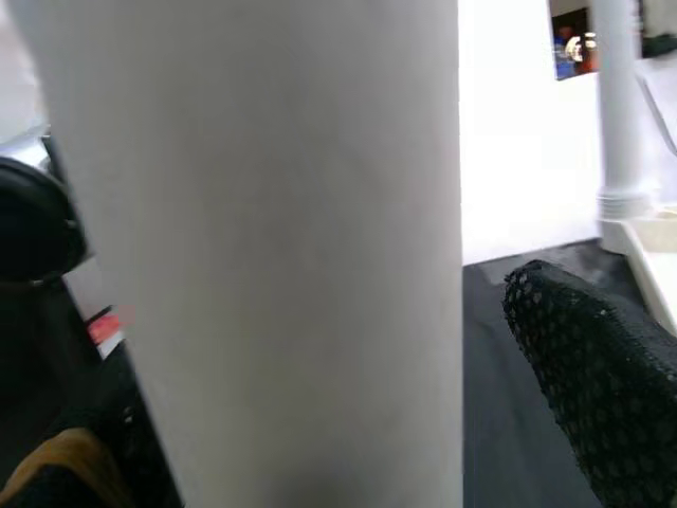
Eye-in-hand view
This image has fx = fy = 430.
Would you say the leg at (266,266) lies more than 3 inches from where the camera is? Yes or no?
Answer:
No
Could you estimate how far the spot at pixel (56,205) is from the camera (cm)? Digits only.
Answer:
19.1
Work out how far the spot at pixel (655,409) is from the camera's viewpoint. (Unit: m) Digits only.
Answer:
0.058
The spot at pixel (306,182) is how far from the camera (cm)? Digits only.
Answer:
4.6
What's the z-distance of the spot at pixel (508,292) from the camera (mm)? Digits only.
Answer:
90
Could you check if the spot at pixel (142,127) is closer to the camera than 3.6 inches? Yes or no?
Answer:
Yes
